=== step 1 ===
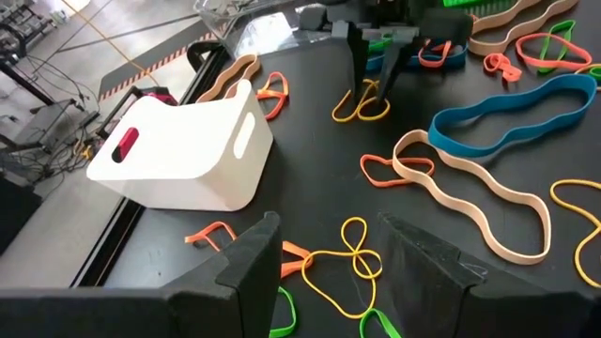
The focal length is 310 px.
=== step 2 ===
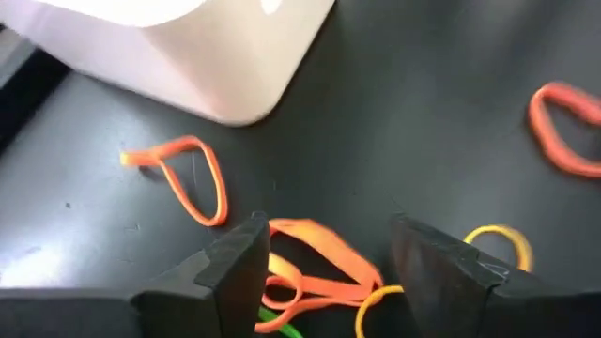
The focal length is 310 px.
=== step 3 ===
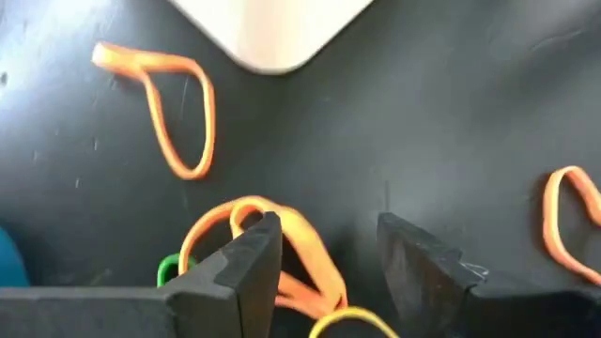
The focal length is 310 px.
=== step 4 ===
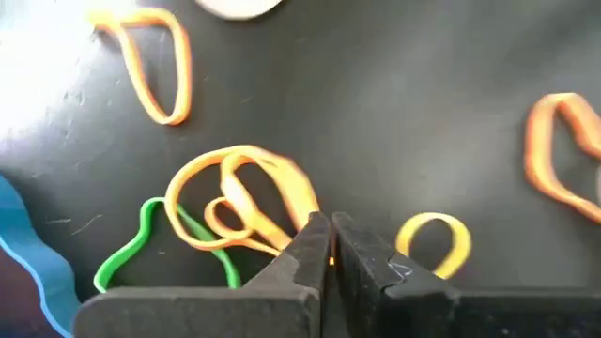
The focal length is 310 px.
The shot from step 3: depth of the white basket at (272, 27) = 5.6 in
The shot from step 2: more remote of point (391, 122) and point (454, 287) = point (391, 122)
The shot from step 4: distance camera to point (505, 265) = 4.9 in
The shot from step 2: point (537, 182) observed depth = 5.1 in
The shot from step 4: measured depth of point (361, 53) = 5.5 in
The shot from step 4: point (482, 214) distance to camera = 5.0 in
